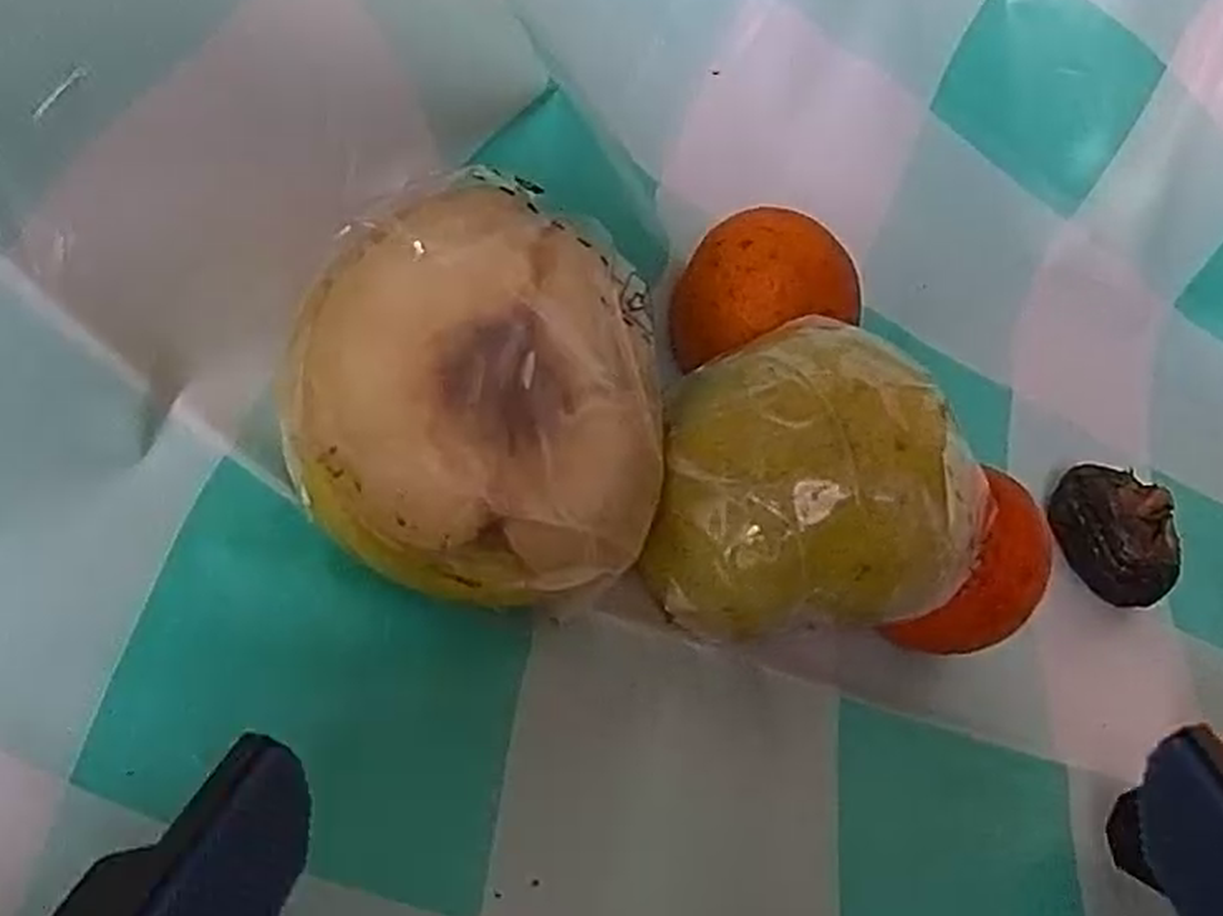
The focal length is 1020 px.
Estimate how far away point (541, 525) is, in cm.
13.9
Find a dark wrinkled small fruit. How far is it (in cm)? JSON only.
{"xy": [1114, 524], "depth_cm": 23.4}
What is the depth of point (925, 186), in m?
0.26
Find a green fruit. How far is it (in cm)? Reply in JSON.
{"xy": [819, 494], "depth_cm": 15.6}
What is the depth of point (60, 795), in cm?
10.1
